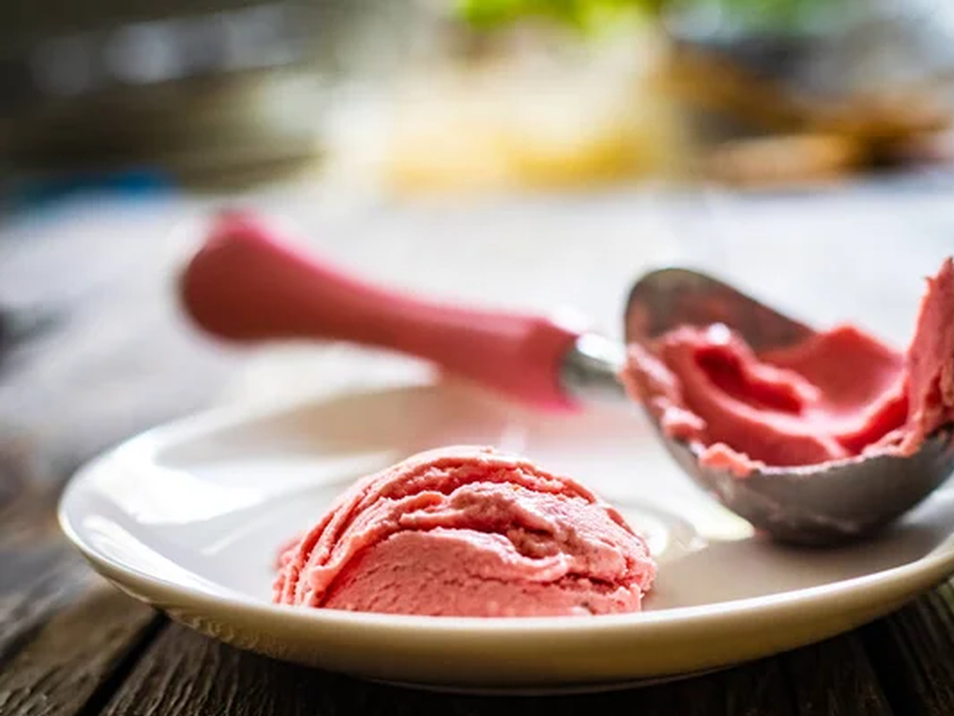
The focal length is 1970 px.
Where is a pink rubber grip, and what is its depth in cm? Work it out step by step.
Pixel: (364, 312)
Opposite edges: (188, 265), (557, 366)
Apparent span = sqrt((557 - 188)^2 + (366 - 265)^2) = 383 px
Real span ≈ 8.6 cm
Depth = focal length * real span / apparent span = 1970 * 8.6 / 383 = 44.2 cm
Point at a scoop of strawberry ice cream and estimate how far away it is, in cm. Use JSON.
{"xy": [827, 382], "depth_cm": 36.4}
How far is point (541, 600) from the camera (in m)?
0.285
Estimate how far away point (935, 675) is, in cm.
28.5
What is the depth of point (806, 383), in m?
0.366
